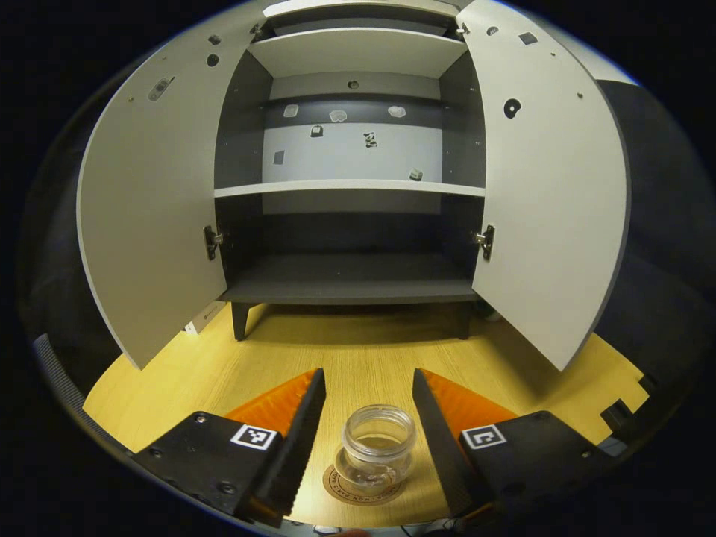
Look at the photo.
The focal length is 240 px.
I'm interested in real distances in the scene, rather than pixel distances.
pixel (309, 133) / pixel (409, 283) distance ... 49.3 centimetres
spatial distance pixel (333, 149) to pixel (514, 241) ... 49.0 centimetres
closer: pixel (409, 283) or pixel (333, 149) ... pixel (409, 283)
nearer of pixel (230, 387) and pixel (494, 350) ... pixel (230, 387)
camera-to-pixel (514, 241) distance ... 26.8 centimetres
estimated depth of pixel (241, 321) ... 43.8 centimetres
pixel (309, 133) depth from viewpoint ... 51.9 centimetres
